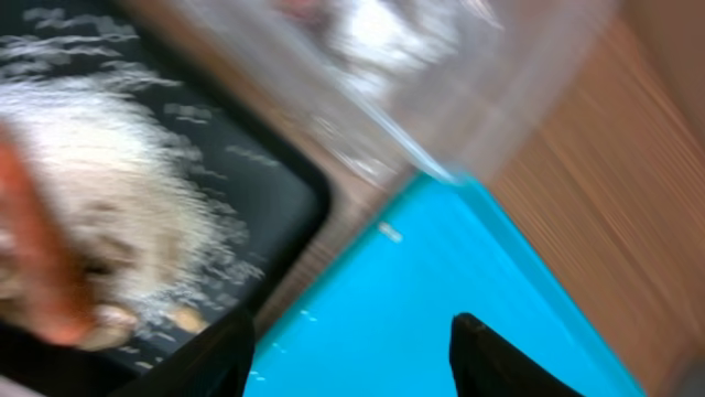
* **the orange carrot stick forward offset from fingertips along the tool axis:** 0.084 m.
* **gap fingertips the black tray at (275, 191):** 0.169 m.
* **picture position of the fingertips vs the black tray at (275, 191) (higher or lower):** Lower.
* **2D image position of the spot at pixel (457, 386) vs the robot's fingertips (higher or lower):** Lower.
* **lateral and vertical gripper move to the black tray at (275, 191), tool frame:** 0.054 m left / 0.033 m down.
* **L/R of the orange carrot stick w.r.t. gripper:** Left.
